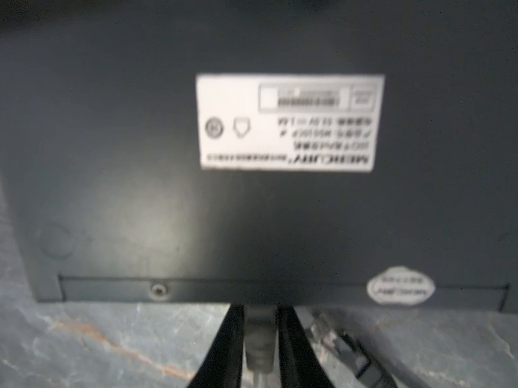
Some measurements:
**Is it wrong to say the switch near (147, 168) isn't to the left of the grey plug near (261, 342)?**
yes

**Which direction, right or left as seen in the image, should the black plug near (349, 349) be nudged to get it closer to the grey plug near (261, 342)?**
left

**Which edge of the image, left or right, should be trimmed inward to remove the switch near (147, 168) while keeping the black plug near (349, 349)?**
left

